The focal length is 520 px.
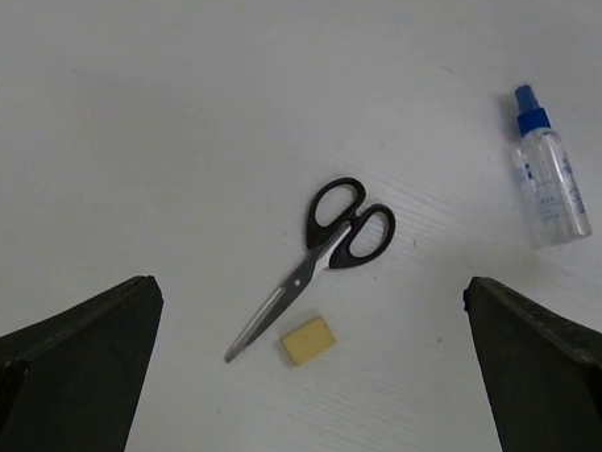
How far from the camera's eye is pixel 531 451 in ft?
0.333

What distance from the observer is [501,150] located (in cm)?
40.7

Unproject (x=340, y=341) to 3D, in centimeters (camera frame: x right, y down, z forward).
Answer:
(2.8, 8.2, 36.4)

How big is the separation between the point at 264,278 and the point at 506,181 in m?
0.207

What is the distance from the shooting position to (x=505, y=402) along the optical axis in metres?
0.118

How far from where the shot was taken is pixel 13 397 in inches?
3.38

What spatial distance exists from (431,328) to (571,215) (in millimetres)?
139

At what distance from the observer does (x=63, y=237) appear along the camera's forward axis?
356 mm

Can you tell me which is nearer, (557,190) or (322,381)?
(322,381)

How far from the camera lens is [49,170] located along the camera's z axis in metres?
0.363

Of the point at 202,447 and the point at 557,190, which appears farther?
the point at 557,190

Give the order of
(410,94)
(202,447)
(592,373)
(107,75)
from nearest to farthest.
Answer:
(592,373), (202,447), (107,75), (410,94)

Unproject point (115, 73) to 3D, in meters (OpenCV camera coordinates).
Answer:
(-0.134, -0.111, 0.382)

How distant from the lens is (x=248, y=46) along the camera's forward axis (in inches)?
15.66

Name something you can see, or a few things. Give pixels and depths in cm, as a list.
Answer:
- small yellow eraser (306, 340): 35.1 cm

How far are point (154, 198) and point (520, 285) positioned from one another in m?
0.280

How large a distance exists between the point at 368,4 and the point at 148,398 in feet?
1.116

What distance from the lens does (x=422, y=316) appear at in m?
0.374
